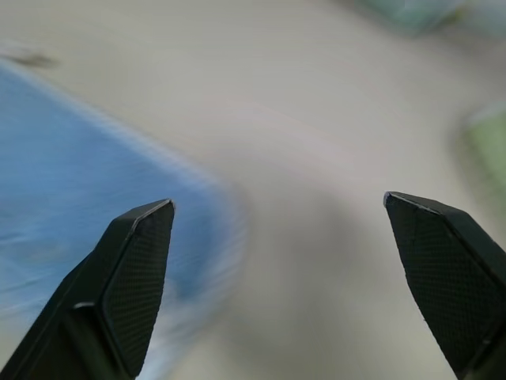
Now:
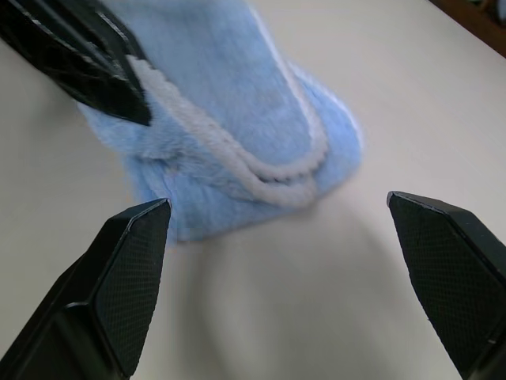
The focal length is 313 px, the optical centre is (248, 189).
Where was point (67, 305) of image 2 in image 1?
on the gripper
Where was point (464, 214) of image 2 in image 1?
on the gripper
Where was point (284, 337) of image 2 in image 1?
out of view
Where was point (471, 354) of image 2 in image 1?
on the gripper
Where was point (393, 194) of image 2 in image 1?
on the gripper
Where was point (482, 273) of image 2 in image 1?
on the gripper
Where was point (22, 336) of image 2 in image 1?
on the gripper
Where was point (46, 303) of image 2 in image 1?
on the gripper
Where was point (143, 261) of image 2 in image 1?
on the gripper
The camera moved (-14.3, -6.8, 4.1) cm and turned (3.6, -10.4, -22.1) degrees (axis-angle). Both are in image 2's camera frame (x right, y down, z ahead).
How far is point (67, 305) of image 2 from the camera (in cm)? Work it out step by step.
Match in image 1: it moves with the camera, so can't triangulate
Depth by eye ≈ 5.5 cm
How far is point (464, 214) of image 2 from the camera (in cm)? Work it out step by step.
Match in image 1: it moves with the camera, so can't triangulate
Depth by eye ≈ 7.5 cm
